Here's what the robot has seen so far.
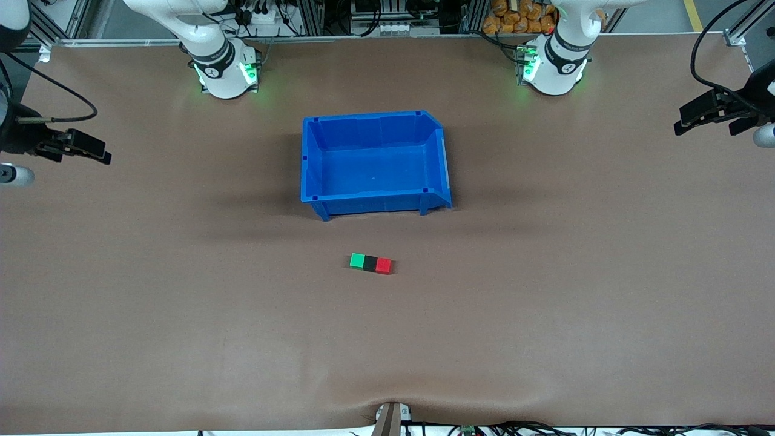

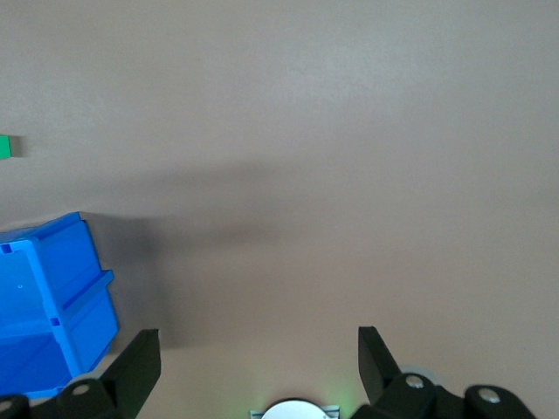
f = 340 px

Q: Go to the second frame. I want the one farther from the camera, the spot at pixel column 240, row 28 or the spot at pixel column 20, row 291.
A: The spot at pixel column 20, row 291 is more distant.
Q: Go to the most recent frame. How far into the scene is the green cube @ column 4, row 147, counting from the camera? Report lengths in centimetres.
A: Maybe 54.4 cm.
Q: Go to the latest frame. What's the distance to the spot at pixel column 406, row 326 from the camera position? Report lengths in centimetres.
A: It's 62.4 cm away.
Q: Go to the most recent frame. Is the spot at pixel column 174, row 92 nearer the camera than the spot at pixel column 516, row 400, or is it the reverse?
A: The spot at pixel column 516, row 400, I think.
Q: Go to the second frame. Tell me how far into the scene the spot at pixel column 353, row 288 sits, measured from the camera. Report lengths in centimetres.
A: I'd estimate 60.5 cm.
